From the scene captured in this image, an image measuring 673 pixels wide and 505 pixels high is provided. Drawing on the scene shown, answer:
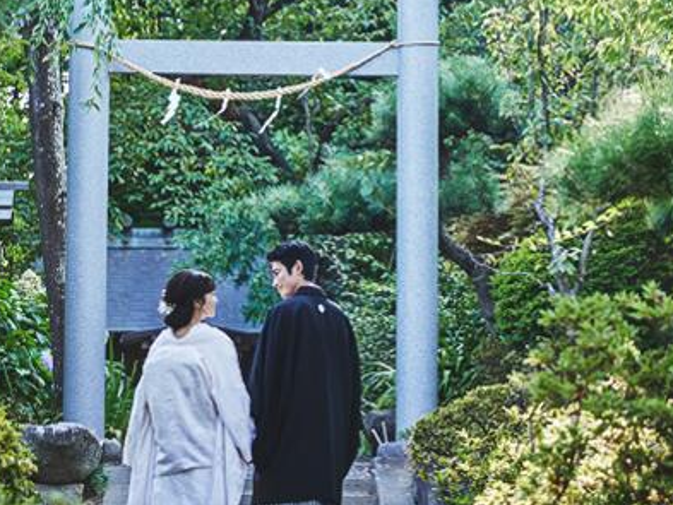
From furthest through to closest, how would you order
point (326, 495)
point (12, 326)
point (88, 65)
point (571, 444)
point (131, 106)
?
1. point (131, 106)
2. point (12, 326)
3. point (88, 65)
4. point (326, 495)
5. point (571, 444)

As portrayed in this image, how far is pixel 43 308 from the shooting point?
63.0 ft

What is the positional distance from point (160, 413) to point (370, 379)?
1190 cm

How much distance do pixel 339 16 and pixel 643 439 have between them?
17943 mm

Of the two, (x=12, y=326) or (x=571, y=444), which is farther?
(x=12, y=326)

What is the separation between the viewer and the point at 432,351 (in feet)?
48.8

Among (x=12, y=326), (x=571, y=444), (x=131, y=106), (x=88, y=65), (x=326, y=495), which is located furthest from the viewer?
(x=131, y=106)

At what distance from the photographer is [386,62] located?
50.0ft

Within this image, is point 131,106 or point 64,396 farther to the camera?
point 131,106

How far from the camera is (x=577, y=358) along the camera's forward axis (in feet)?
17.2

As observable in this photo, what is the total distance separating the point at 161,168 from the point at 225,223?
3477mm

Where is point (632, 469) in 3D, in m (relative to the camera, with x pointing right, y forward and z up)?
(0.84, 5.27, -0.62)

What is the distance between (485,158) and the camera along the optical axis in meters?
17.0

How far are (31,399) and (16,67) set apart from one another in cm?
523

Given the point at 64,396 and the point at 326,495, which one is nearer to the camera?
the point at 326,495

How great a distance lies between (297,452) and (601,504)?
320 centimetres

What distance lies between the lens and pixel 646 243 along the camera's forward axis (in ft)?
53.7

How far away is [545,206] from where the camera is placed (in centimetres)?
1284

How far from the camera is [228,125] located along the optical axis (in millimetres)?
22370

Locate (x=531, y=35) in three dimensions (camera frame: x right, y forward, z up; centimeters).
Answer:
(140, 1345, 156)

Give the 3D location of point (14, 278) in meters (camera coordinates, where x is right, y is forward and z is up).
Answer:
(-3.58, 20.51, -0.28)

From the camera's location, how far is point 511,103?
14.9 metres

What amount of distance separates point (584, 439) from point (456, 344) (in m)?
14.2
